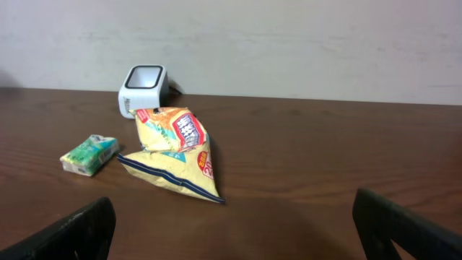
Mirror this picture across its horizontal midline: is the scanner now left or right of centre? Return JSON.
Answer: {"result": "left"}
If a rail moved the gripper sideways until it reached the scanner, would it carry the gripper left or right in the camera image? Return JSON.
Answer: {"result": "left"}
